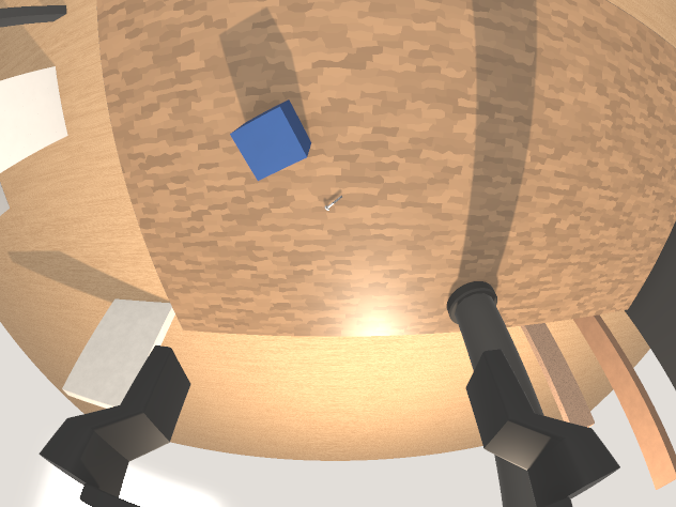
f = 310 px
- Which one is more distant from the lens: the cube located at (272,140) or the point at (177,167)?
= point at (177,167)
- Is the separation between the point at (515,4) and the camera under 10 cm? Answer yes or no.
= No
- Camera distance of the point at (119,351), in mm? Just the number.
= 1459
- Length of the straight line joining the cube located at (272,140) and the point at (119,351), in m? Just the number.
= 1.857
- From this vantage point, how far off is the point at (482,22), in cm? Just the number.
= 25.1
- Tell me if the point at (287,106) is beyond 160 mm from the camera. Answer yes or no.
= Yes
